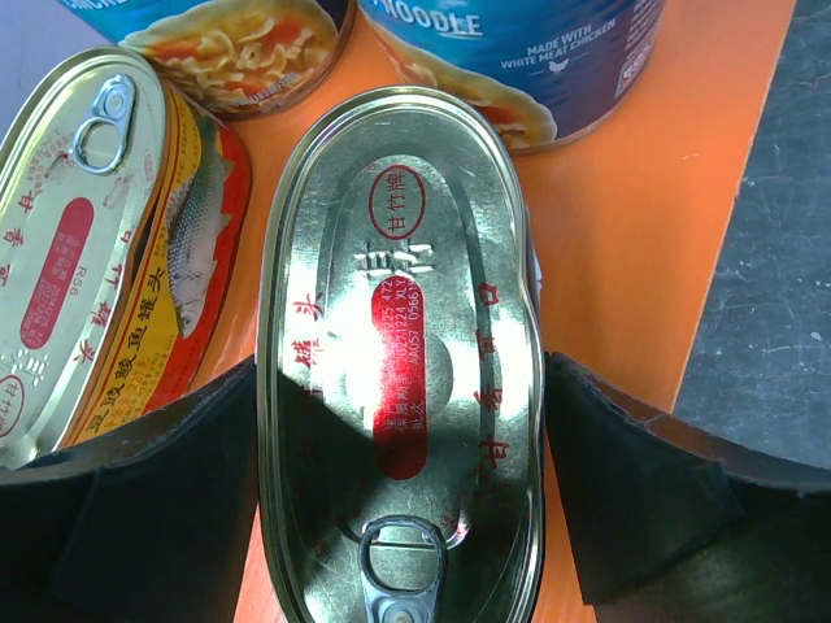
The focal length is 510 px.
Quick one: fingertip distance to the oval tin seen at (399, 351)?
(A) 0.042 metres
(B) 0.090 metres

(A)

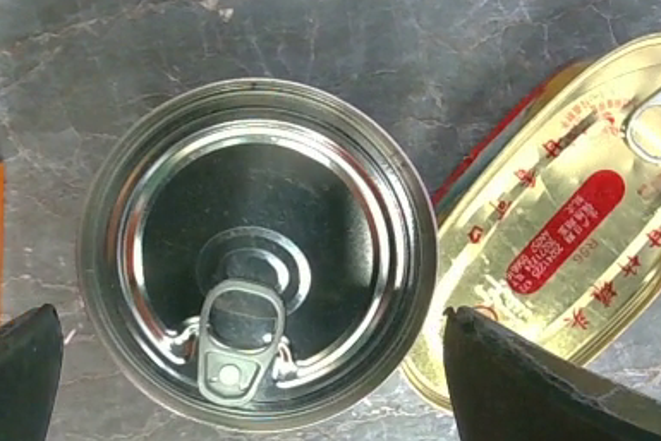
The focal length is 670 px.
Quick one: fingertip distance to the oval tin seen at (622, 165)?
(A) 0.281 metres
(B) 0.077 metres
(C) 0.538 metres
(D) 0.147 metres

(D)

